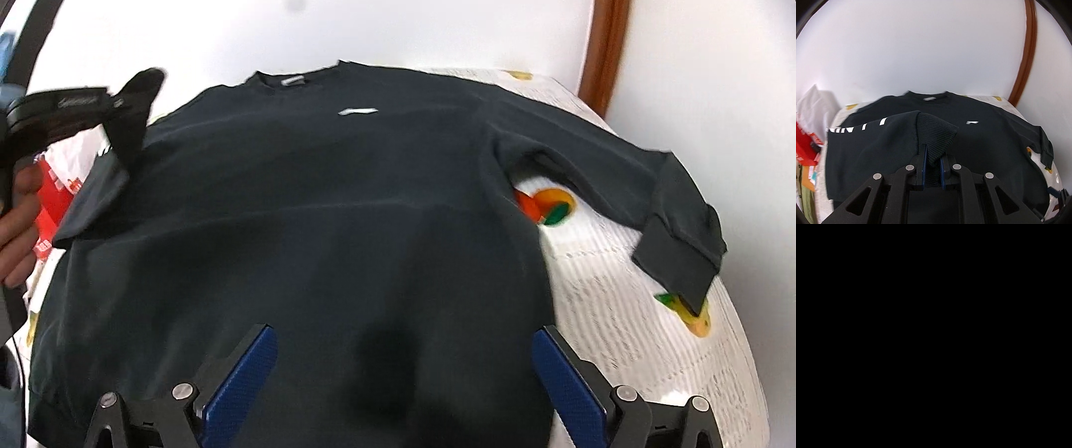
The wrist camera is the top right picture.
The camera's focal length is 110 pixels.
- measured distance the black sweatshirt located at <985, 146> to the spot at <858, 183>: 30.6 cm.
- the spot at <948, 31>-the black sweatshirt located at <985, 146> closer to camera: The black sweatshirt located at <985, 146>.
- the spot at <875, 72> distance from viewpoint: 34.0 cm.
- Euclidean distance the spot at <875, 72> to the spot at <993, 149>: 47.2 cm.
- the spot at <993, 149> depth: 24.6 cm.
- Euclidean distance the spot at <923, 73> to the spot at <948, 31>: 20.4 cm.
